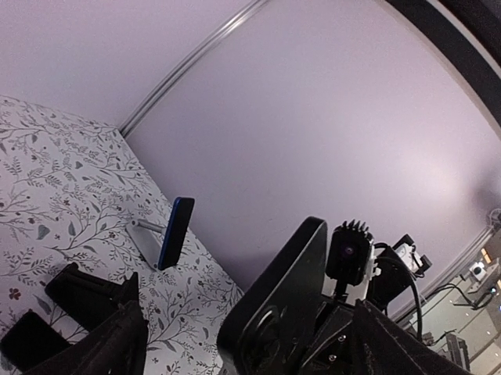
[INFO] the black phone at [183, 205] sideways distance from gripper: Left: 12.2 centimeters.
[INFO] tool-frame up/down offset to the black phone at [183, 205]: Down: 16.0 centimeters.
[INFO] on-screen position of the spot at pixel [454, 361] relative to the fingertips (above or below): Below.
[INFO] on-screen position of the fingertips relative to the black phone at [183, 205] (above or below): Below.
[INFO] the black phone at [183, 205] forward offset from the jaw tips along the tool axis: 36.2 centimeters.
